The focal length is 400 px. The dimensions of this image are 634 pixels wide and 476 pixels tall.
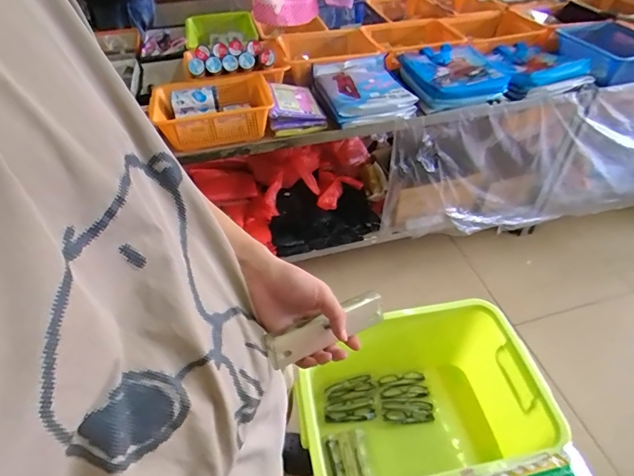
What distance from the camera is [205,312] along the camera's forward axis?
0.378 meters

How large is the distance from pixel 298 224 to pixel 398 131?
2.004 feet

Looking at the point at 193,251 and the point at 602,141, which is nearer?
the point at 193,251

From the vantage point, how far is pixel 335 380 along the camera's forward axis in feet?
3.707

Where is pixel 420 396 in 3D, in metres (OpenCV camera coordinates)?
(0.285, 0.436, 1.102)

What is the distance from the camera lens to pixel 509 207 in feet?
6.042

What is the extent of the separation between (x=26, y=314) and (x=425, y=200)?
5.538 ft

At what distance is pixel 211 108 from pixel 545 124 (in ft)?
4.597

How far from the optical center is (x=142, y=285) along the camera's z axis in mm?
311

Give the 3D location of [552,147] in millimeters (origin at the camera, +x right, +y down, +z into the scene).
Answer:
(1070, -409, 1799)

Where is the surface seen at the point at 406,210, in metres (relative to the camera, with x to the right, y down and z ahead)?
(0.415, -0.127, 1.851)

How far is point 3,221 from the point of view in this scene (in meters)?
0.204

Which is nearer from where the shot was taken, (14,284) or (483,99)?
(14,284)

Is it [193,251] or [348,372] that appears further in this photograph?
[348,372]

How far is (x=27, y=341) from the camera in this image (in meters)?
0.212

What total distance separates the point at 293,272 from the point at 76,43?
11.01 inches

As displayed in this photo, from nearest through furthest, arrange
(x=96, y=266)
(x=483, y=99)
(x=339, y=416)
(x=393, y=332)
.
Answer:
1. (x=96, y=266)
2. (x=339, y=416)
3. (x=393, y=332)
4. (x=483, y=99)

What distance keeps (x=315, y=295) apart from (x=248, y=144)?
3.227 ft

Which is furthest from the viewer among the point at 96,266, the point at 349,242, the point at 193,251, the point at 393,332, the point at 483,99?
the point at 349,242

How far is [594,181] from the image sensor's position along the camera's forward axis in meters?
2.057

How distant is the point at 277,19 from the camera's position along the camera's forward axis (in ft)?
4.501

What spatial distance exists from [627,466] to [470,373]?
4.044 ft

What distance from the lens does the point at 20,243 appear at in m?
0.212
